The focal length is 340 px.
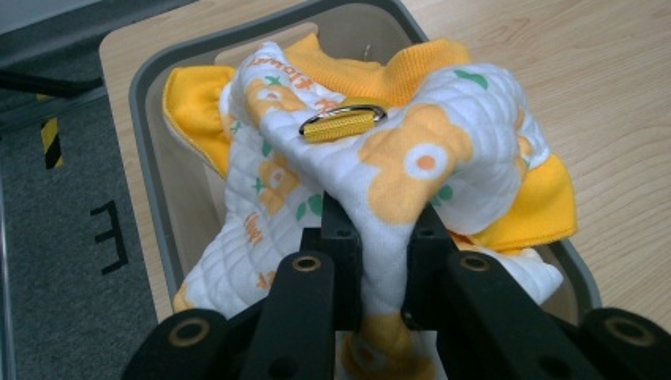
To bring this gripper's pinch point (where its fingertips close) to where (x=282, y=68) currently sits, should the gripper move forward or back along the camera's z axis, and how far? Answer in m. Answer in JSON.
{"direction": "forward", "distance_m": 0.026}

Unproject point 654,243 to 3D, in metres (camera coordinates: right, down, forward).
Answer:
(0.237, 0.039, 0.254)

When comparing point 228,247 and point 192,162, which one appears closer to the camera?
point 228,247

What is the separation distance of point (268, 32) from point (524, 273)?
22.6 cm

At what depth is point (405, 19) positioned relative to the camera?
0.776ft

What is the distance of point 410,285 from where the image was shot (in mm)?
81

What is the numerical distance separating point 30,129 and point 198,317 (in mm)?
1362

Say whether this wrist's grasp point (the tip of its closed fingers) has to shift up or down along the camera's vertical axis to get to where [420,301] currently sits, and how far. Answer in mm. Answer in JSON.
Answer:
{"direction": "down", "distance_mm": 19}

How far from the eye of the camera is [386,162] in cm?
8.1

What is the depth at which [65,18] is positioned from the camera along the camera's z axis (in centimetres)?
113.2

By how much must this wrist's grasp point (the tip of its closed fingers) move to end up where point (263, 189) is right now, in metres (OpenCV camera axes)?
(-0.038, -0.008, 0.023)

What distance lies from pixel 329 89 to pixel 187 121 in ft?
0.256

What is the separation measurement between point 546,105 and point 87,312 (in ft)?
3.401

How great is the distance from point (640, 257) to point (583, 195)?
2.22 inches

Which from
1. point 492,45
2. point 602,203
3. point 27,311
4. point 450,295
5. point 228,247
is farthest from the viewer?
point 27,311

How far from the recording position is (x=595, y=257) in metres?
0.253

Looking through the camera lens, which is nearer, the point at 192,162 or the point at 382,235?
the point at 382,235

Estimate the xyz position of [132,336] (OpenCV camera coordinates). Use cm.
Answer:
(-48.6, 34.9, 81.4)

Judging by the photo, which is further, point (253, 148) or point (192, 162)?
point (192, 162)

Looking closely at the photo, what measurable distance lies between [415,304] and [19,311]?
115.7cm

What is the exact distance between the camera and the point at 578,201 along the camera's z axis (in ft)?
0.884

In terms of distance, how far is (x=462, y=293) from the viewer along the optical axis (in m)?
0.064

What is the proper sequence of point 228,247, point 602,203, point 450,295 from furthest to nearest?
point 602,203
point 228,247
point 450,295

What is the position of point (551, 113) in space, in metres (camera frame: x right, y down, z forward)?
(0.190, -0.068, 0.301)

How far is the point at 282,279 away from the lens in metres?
0.066

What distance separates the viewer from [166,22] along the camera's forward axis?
36.9cm

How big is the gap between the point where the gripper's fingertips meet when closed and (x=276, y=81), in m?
0.058
